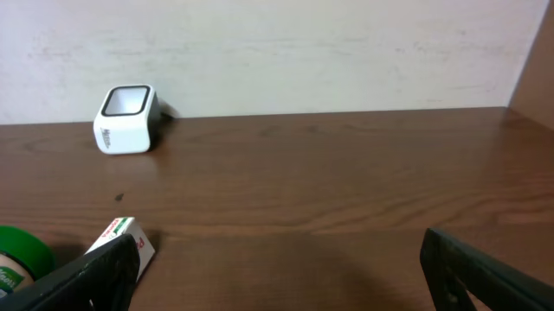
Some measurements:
Question: Camera distance of the box @ (124,225)?
Answer: 26.4 cm

Question: Which direction and how far sideways to align the fingertips with the box @ (124,225)?
Answer: 14.3 cm to the left

